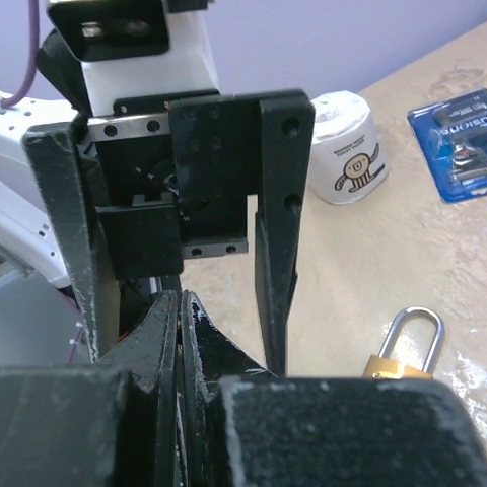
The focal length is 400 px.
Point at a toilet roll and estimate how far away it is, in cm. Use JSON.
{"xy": [346, 152], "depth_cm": 49.9}
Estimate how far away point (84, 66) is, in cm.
17.0
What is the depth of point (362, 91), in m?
0.693
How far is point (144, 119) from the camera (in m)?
0.179
